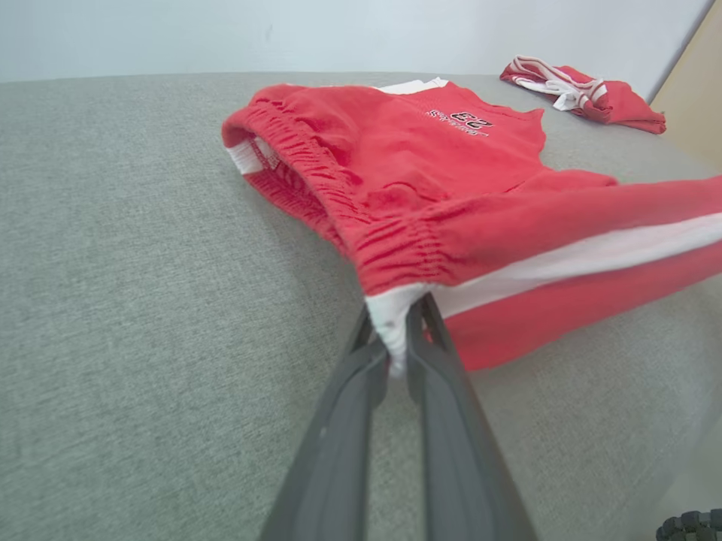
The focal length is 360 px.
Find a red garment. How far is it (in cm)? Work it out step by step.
Position in the image: (601, 100)
Edges: (579, 115), (590, 76)
Size in the image = √((590 − 579)² + (115 − 76)²) = 41 px
Physical size ≈ 4.8 cm
Distance from the camera = focal length × physical size / size in the image = 360 × 4.8 / 41 = 42.1 cm
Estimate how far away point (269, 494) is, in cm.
12.6
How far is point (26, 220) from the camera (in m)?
0.17
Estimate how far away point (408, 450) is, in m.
0.15
